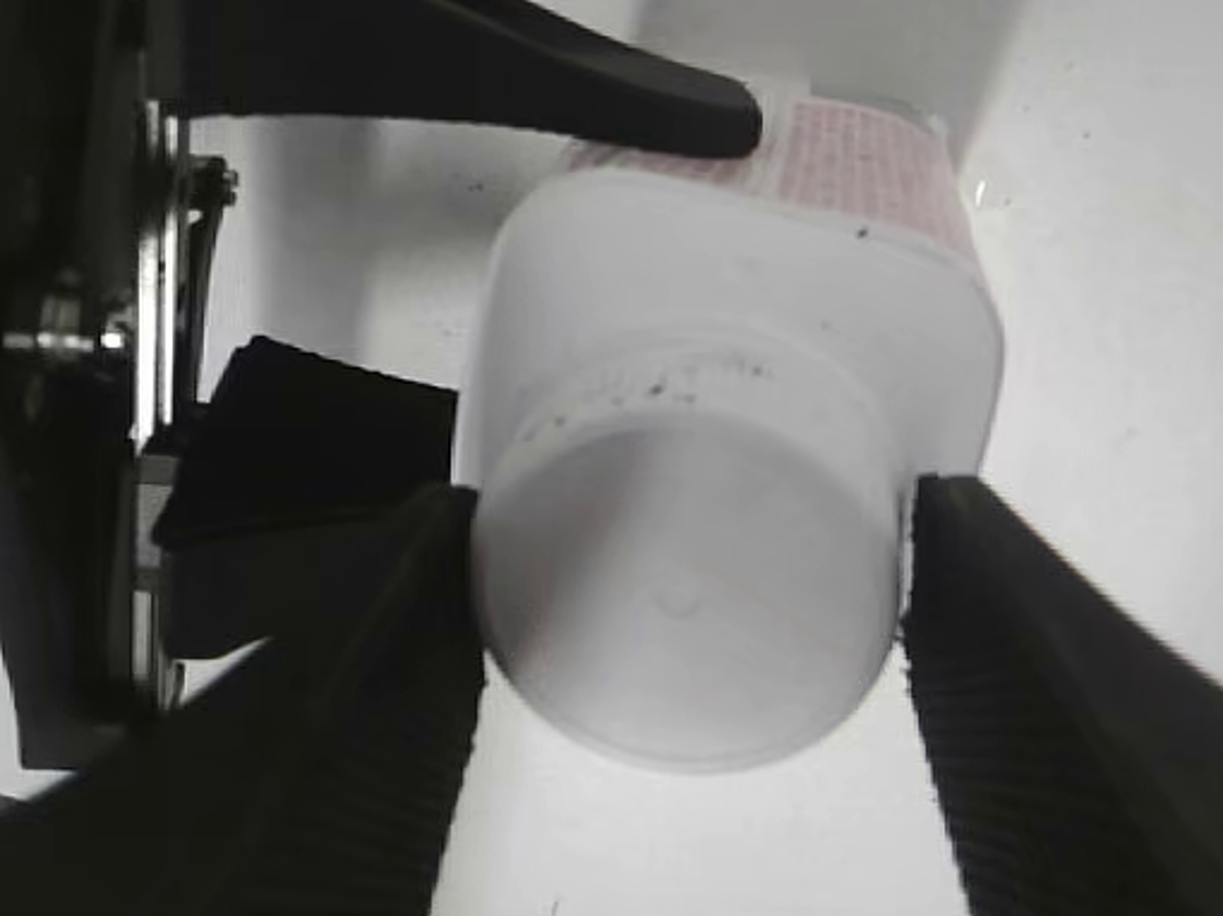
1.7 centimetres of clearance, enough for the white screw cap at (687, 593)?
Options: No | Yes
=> No
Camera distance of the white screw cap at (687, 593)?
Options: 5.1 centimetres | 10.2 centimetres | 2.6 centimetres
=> 10.2 centimetres
